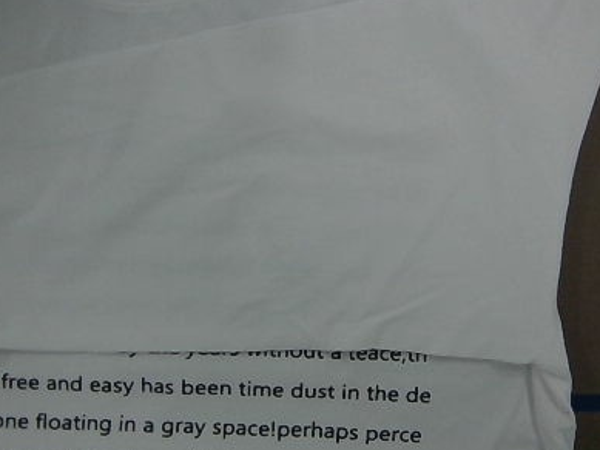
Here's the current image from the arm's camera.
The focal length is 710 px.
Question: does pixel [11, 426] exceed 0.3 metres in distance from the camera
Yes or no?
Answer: Yes

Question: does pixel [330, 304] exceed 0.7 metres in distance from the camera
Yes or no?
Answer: No

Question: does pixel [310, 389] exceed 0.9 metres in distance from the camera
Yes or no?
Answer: No

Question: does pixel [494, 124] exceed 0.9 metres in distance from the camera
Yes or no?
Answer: No

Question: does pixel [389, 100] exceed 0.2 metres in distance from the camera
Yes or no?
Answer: Yes

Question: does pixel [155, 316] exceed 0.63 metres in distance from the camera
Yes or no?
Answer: No

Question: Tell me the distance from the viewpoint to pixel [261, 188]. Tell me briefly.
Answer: From where the picture was taken, pixel [261, 188] is about 0.403 metres away.

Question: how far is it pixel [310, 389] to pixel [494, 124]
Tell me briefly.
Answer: The straight-line distance between pixel [310, 389] and pixel [494, 124] is 0.181 metres.

